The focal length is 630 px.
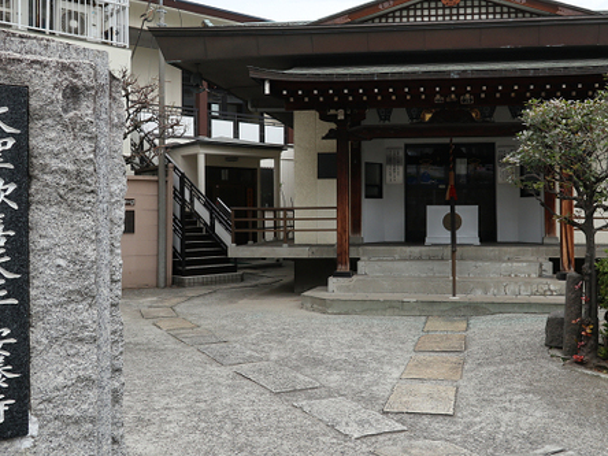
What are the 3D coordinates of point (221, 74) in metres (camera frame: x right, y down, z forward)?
(-1.82, -3.41, 14.07)

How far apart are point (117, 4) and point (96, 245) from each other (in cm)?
1479

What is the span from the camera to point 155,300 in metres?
12.7

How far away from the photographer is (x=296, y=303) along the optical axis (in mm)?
11871

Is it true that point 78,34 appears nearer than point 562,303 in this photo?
No

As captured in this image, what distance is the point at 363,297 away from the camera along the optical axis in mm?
10526

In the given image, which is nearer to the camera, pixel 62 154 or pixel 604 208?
pixel 62 154

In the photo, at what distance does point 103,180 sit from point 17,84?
455 mm

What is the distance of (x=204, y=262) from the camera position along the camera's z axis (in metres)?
16.0

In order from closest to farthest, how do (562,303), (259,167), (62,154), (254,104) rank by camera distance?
(62,154), (562,303), (254,104), (259,167)

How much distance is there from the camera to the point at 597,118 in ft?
20.2

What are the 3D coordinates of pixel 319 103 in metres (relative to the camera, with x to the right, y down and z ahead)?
(0.31, -2.36, 11.80)

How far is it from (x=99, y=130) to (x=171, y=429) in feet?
10.4

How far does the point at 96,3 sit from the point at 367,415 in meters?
13.5

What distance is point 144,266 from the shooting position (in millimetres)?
14788

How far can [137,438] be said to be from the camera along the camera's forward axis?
4827 millimetres

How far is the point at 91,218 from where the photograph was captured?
2.50 meters

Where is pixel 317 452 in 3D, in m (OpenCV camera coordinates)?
(0.10, 1.58, 4.47)

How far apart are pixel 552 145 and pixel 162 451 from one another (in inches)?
187

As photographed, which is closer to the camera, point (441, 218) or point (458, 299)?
point (458, 299)

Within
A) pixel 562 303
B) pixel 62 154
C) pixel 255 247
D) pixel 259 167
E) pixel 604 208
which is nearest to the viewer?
pixel 62 154

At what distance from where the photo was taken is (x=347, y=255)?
11.9m

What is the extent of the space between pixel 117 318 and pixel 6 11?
1374 centimetres
